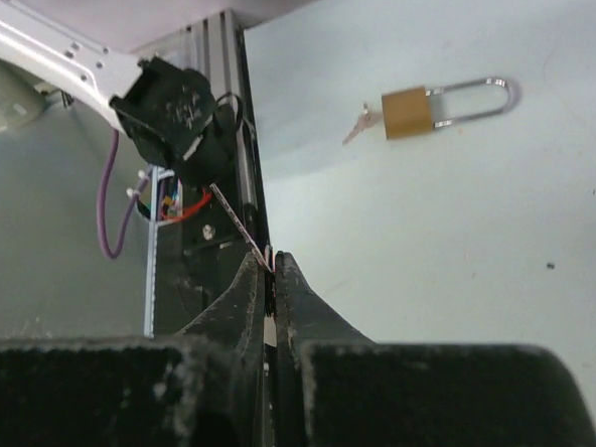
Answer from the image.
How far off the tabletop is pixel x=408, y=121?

~1.5 cm

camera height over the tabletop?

~36.9 cm

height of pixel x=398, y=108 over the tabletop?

~1.6 cm

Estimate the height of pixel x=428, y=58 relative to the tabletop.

~0.0 cm

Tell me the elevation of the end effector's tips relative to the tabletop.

~24.1 cm

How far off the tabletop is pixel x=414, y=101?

~1.6 cm

